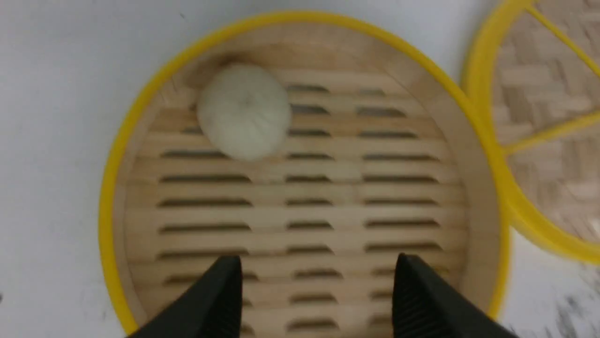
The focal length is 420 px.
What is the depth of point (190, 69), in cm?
22.8
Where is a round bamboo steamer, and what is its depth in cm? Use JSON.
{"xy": [371, 189], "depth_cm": 26.8}
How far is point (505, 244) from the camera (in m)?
0.246
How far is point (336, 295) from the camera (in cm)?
25.3
